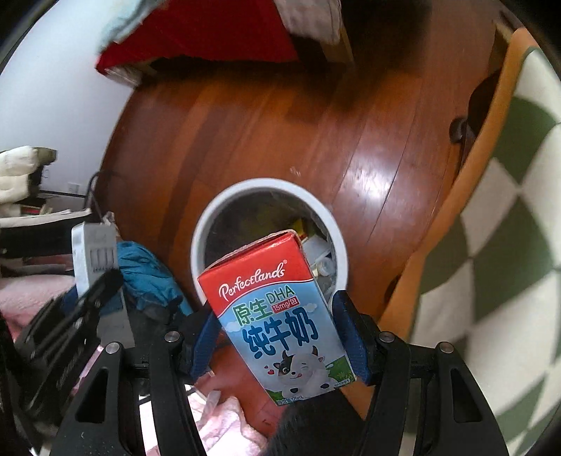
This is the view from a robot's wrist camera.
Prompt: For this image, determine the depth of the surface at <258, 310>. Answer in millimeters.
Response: 89 millimeters.

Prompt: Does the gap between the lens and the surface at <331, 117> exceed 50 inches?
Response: Nope.

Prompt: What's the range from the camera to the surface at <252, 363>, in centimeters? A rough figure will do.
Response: 9 centimeters.

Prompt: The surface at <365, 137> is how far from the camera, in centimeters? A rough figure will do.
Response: 49 centimeters.

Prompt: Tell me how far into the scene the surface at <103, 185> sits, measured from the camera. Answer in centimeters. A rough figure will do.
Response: 116 centimeters.

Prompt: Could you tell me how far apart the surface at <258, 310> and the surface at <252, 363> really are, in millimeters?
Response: 28 millimeters.

